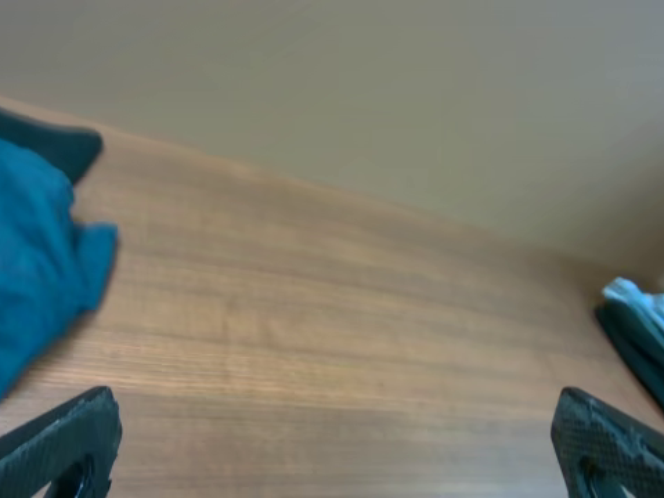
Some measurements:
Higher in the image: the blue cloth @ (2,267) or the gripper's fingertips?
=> the blue cloth @ (2,267)
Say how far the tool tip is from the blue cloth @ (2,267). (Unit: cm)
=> 30.2
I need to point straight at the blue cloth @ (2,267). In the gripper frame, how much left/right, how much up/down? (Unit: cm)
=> left: 22.5 / down: 6.9
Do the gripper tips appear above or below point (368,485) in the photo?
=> above
